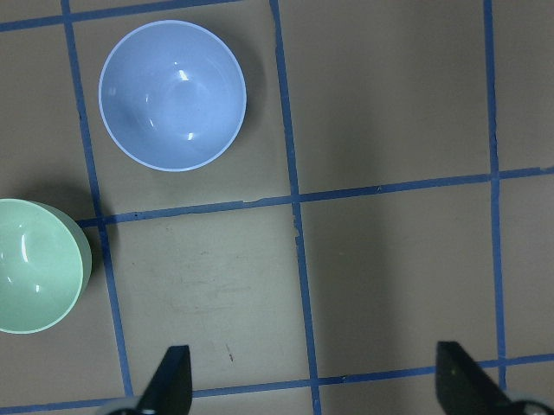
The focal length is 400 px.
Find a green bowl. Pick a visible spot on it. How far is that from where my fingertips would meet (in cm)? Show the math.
Where the fingertips would meet: pixel (310, 352), depth ≈ 16.0 cm
Green bowl: pixel (45, 248), depth ≈ 49.2 cm
Forward = object depth - fingertip depth = 49.2 - 16.0 = 33.2 cm
Right of the fingertips ≈ -30.0 cm
Down from the fingertips ≈ -0.9 cm
Distance = sqrt(forward^2 + right^2 + down^2) = sqrt(33.2^2 + (-30.0)^2 + (-0.9)^2) = 44.8 cm
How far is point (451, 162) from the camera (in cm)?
48.1
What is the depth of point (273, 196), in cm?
48.9
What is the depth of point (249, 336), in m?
0.512
